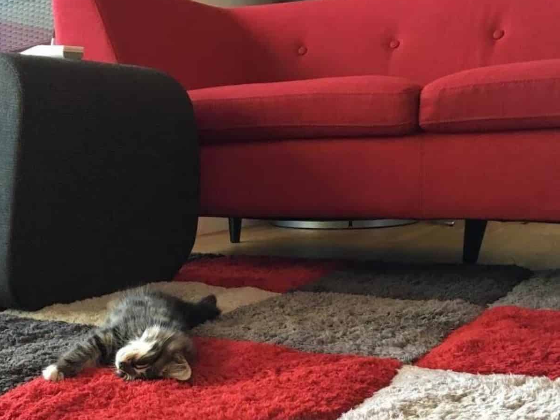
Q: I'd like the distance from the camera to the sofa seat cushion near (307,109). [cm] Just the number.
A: 316.5
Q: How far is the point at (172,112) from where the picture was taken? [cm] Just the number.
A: 309.6
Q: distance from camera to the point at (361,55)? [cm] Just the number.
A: 383.2
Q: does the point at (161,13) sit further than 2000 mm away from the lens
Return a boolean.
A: True
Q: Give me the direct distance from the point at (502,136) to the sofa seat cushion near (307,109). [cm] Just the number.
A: 53.6
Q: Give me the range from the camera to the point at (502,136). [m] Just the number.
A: 3.008
